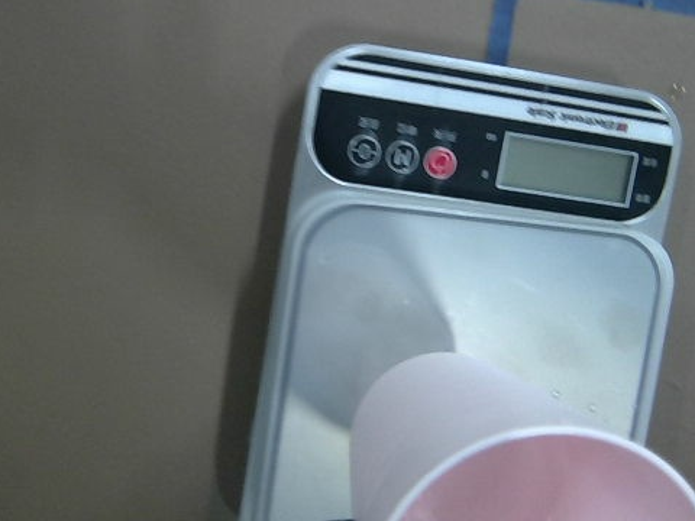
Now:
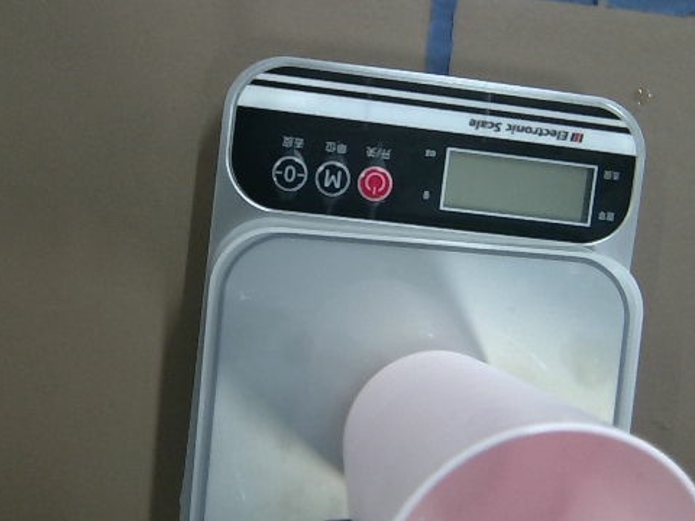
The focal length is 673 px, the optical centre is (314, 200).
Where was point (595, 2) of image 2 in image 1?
[641, 4]
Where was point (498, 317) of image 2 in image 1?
[546, 286]
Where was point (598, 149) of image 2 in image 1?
[640, 139]
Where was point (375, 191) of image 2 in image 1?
[440, 170]
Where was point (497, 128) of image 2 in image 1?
[552, 116]
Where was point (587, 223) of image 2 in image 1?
[626, 204]
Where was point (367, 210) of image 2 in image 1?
[431, 186]
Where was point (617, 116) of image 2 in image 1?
[658, 109]
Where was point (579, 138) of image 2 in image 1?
[624, 128]
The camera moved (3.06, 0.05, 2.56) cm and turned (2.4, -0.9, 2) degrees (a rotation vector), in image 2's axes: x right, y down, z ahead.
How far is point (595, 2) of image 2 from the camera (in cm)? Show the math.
Same point in image 1: (641, 4)
Lens distortion: small
With the camera's turn undone = (641, 4) rotated by (-2.4, 0.9, -2) degrees = (644, 21)
Disparity in x = 644 - 595 = 49 px
Pixels from centre = 644 - 314 = 330 px
Depth = (focal length * move right - pixels from centre * move ahead) / disparity = (673 * 3.06 - 330 * 2.56) / 49 = (2059.38 - 844.8) / 49 = 1214.58 / 49 = 24.8 cm
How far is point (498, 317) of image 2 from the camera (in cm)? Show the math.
Same point in image 1: (546, 286)
Lens distortion: small
With the camera's turn undone = (546, 286) rotated by (-2.4, 0.9, -2) degrees = (563, 307)
Disparity in x = 563 - 498 = 65 px
Pixels from centre = 563 - 314 = 249 px
Depth = (focal length * move right - pixels from centre * move ahead) / disparity = (673 * 3.06 - 249 * 2.56) / 65 = (2059.38 - 637.44) / 65 = 1421.94 / 65 = 21.9 cm
